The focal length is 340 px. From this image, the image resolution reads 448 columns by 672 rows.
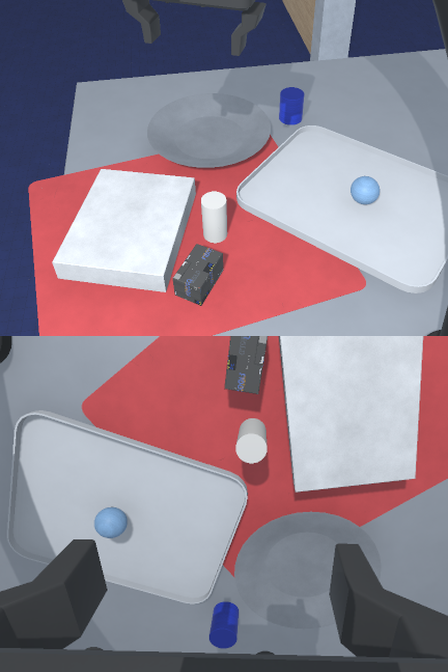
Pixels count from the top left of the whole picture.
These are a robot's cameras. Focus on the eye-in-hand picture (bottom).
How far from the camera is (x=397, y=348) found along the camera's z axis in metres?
0.331

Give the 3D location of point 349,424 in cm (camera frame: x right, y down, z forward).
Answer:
(14.9, -9.3, 37.6)

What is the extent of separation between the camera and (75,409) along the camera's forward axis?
0.441 metres

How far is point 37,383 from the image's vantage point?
1.409 ft

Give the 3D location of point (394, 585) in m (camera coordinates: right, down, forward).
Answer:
(0.272, 0.128, 0.525)

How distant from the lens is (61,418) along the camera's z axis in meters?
0.437

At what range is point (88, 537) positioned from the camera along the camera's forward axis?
532mm

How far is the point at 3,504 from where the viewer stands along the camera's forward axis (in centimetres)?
52.2

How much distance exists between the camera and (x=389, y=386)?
351 millimetres

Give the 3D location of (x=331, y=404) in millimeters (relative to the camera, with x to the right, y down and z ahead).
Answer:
(124, -115, 367)

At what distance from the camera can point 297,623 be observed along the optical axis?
1.806 feet

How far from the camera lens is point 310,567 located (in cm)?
51.8
